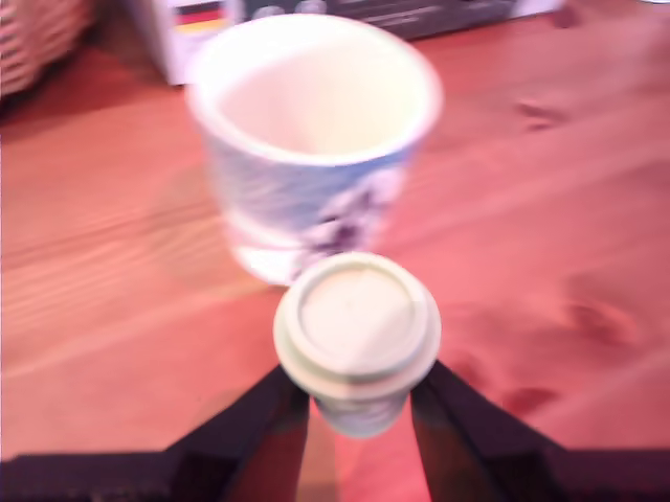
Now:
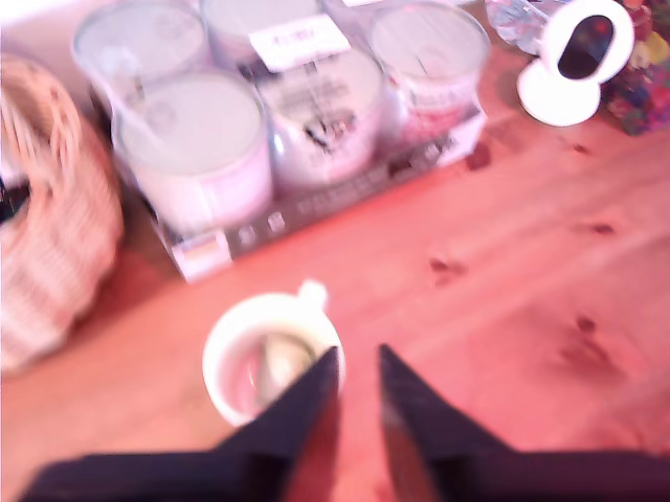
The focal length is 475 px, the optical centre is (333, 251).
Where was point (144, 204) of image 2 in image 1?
out of view
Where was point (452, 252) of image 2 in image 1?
[548, 99]
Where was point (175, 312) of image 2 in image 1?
[152, 119]
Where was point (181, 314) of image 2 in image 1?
[161, 123]
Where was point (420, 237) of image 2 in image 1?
[500, 81]
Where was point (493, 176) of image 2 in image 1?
[587, 34]
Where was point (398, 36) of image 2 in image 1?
out of view
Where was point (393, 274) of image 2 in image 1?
[466, 113]
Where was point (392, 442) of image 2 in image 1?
on the gripper
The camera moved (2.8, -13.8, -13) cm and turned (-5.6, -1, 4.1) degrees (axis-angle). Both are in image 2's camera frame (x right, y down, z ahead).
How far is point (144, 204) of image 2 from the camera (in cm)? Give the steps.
Same point in image 1: out of view, so can't triangulate
Depth ≈ 36.9 cm
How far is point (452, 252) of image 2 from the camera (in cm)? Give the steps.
Same point in image 1: (548, 99)
Lens distortion: small
Without the rotation = (548, 99) rotated by (5.6, 1, -4.1) degrees = (553, 28)
Shift in y = 28 − 252 = -224 px
Pixels from centre = 28 − 251 = -223 px
Depth = (focal length × move down − pixels from centre × move ahead) / shift = (475 × (-13.8) − (-223) × (-13)) / (-224) = (-6555 − 2899) / (-224) = -9454 / (-224) = 42.2 cm
